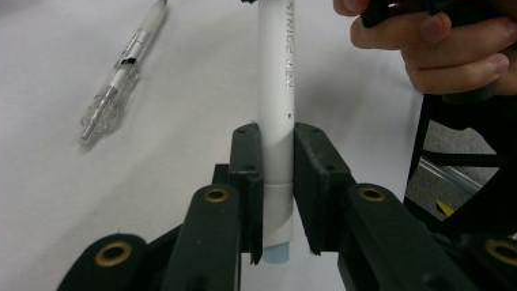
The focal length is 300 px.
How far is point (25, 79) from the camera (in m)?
0.168
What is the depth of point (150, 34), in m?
0.211
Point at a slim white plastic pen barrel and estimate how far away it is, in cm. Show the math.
Position in the image: (276, 120)
Edge pixels: (259, 124), (293, 124)
Span in the image = 293 - 259 = 34 px
Physical span ≈ 1.0 cm
Distance = focal length * physical span / span in the image = 300 * 1.0 / 34 = 8.8 cm
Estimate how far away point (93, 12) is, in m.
0.217
